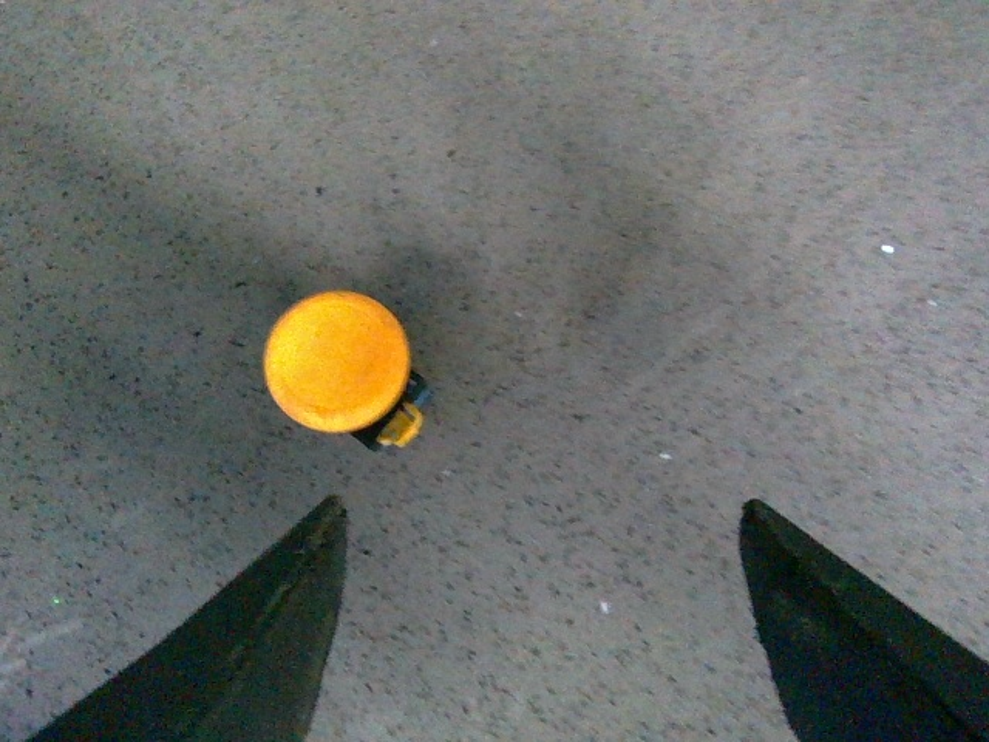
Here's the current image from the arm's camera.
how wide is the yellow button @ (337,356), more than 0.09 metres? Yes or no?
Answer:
no
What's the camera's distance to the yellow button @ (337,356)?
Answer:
about 6 inches
